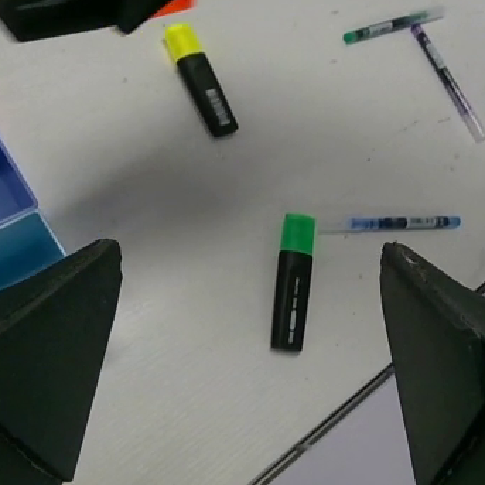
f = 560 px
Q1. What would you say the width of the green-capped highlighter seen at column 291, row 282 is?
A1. 2.6 centimetres

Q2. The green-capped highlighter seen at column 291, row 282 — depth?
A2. 41.9 centimetres

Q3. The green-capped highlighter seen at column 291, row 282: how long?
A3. 10.5 centimetres

